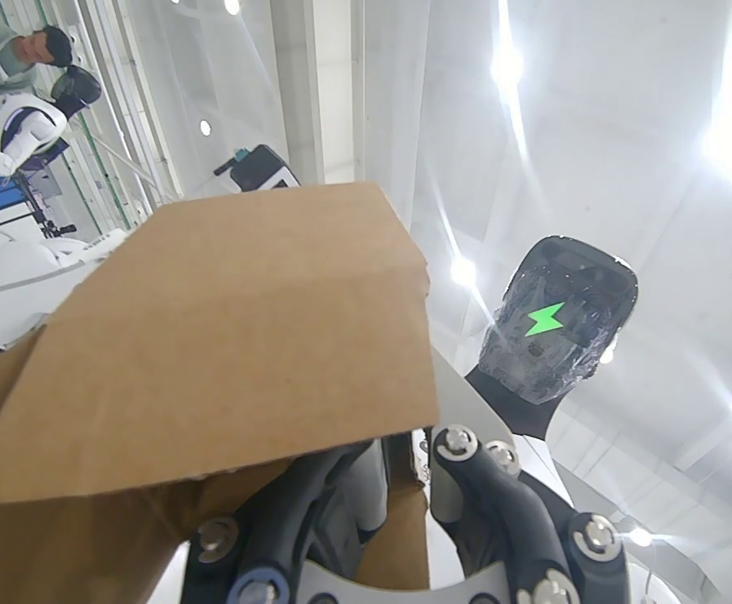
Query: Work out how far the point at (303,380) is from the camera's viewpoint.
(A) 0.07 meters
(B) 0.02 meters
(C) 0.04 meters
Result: (A)
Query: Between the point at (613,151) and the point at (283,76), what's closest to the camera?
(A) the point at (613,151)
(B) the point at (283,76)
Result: (A)
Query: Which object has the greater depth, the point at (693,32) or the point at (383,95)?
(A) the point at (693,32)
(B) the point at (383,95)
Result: (B)
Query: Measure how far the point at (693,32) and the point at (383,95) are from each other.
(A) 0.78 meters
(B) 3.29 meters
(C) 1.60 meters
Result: (B)
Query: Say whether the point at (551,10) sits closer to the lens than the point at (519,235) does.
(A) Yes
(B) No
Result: (A)
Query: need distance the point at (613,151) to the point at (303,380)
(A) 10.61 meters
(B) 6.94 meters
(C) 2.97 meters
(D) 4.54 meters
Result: (D)
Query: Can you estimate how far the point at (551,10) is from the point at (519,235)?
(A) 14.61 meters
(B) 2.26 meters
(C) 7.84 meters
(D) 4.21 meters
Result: (B)
